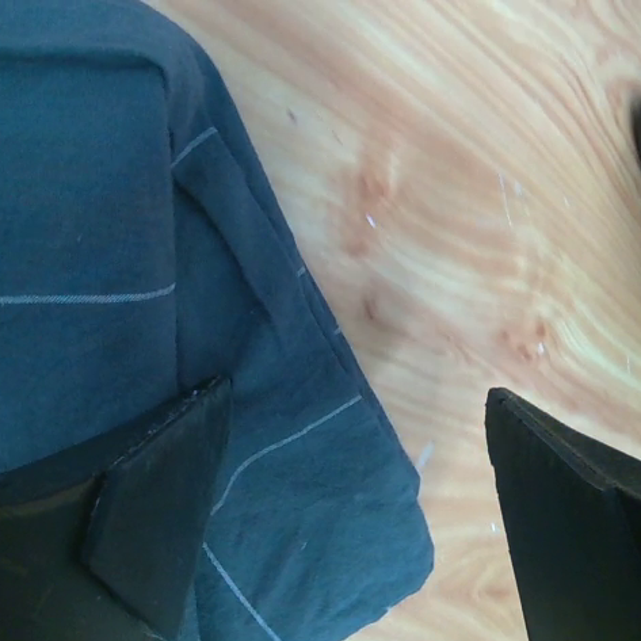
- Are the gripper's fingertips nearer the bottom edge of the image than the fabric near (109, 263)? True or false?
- True.
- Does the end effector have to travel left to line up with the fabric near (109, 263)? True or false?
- True.
